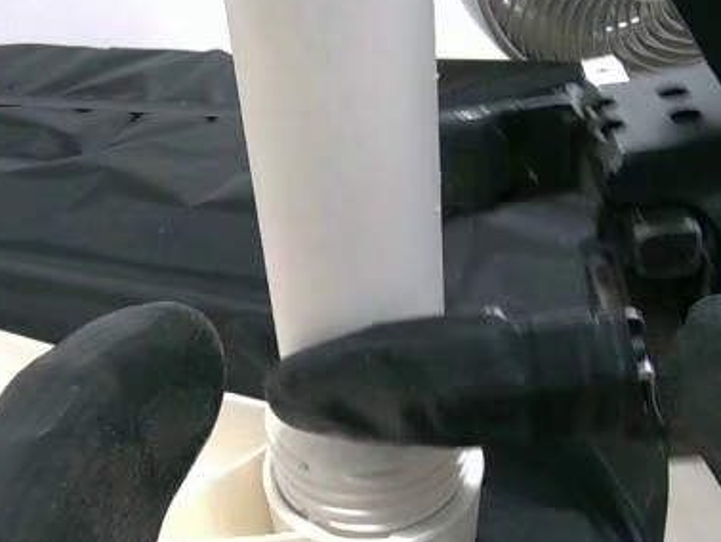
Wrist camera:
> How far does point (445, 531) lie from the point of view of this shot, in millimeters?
About 183 millimeters
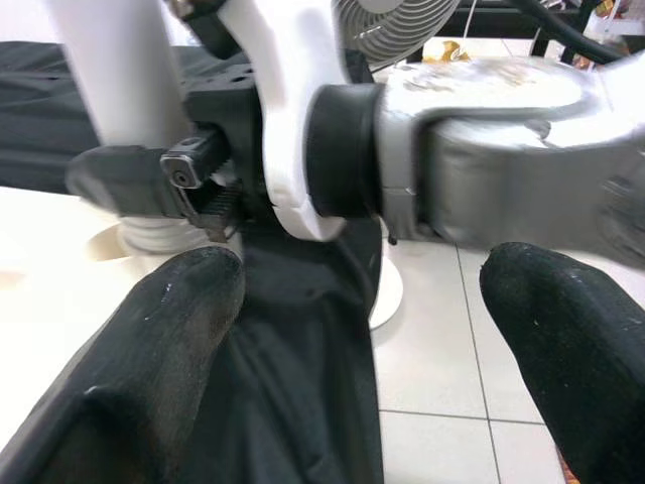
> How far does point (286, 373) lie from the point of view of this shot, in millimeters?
About 173 millimeters
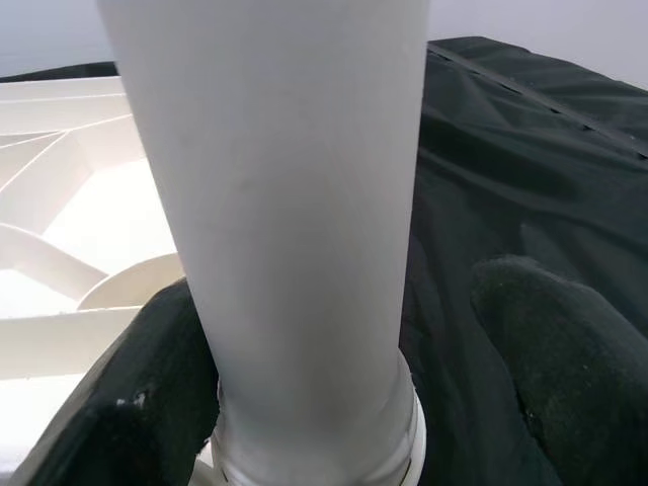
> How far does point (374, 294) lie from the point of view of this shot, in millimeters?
About 63 millimeters
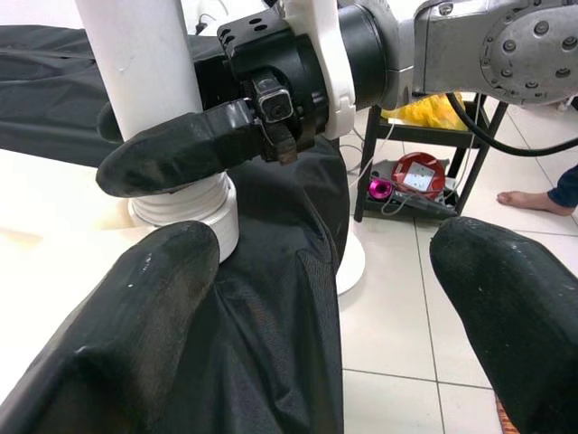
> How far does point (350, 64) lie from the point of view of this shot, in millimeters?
About 157 millimeters
